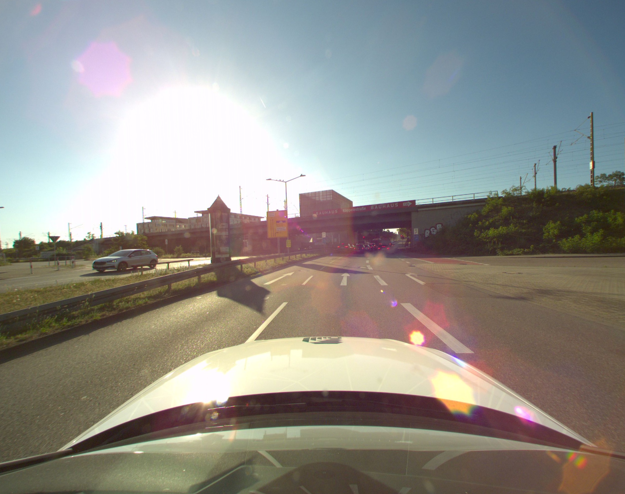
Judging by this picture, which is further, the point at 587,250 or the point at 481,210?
the point at 481,210

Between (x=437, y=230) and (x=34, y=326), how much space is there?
126ft

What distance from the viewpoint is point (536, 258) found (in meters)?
17.2

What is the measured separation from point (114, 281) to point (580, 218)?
1364 inches

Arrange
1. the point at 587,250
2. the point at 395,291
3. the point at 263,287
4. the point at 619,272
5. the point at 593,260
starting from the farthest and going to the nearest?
the point at 587,250 → the point at 593,260 → the point at 619,272 → the point at 263,287 → the point at 395,291

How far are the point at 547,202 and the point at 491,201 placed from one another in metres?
5.08

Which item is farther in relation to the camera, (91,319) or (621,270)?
(621,270)

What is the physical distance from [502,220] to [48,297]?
34.4 m

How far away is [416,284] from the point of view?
357 inches

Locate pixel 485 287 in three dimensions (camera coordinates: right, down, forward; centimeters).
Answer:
(603, 138, 818)

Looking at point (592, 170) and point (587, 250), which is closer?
point (587, 250)

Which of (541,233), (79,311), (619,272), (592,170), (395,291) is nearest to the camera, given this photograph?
(79,311)

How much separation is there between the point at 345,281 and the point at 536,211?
1098 inches

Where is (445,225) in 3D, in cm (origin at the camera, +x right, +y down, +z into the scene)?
(1788, -280, 3155)

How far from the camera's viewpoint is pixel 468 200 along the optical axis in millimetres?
32347

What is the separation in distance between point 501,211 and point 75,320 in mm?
35774

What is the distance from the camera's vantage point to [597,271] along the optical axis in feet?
35.0

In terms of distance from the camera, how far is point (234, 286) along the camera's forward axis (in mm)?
9377

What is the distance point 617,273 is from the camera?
9.89m

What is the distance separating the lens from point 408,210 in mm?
36257

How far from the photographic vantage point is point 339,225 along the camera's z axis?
45.3m

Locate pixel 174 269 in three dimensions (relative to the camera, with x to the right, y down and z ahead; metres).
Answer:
(-8.08, 1.28, 14.25)

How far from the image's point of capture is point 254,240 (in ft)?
185
